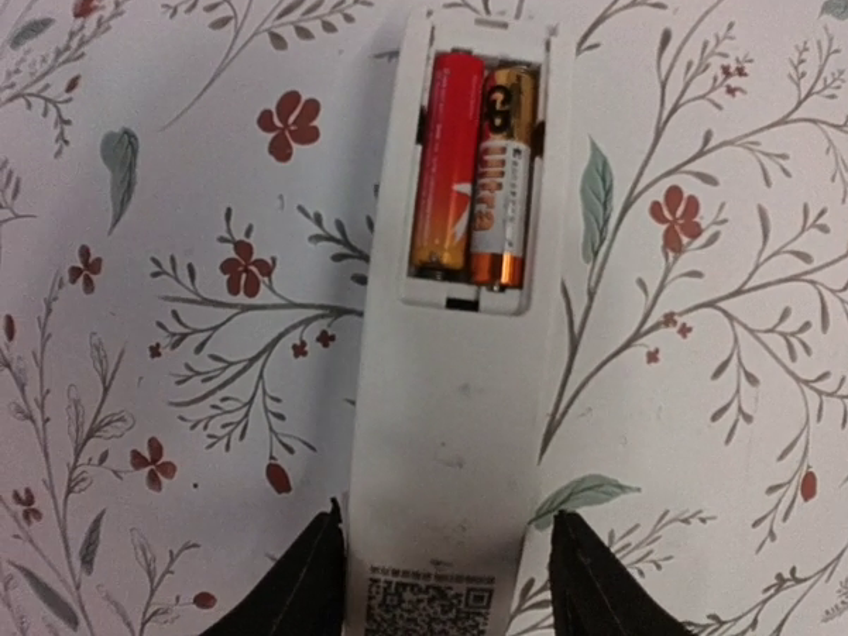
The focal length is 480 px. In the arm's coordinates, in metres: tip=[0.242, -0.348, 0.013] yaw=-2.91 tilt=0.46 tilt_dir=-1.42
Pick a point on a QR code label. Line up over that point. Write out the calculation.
QR code label: at (402, 608)
Spot straight below the gripper: (448, 534)
Offset right in the picture ≈ -0.010 m
Offset up in the picture ≈ -0.012 m
Picture right, in the arm's axes = (cos(yaw), sin(yaw)) = (cos(-2.91), sin(-2.91)) = (-0.973, -0.230)
Picture up, in the arm's axes = (-sin(yaw), cos(yaw)) = (0.230, -0.973)
Move = offset right · picture right + offset up · picture up = -0.010 · (-0.973, -0.230) + (-0.012) · (0.230, -0.973) = (0.007, 0.014) m
Target = tip + move = (0.242, -0.348) + (0.007, 0.014) = (0.249, -0.334) m
Length of the move = √(0.007² + 0.014²) = 0.016 m
Lined up already (within 0.02 m)? 0.016 < 0.02, so yes
